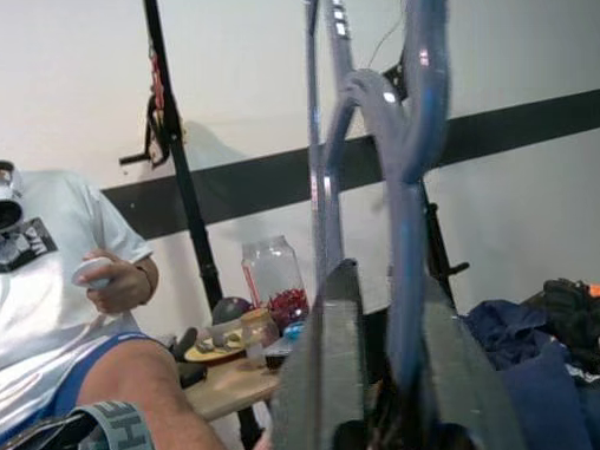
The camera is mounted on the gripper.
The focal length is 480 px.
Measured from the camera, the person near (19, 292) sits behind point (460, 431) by 33.0 inches.
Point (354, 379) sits 2.7 inches from the camera.
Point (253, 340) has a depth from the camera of 41.2 inches.
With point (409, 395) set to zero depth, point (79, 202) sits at 36.5 inches.
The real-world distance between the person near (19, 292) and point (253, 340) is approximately 17.9 inches.
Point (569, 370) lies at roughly 17.0 inches from the camera.
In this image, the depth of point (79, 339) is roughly 35.4 inches.
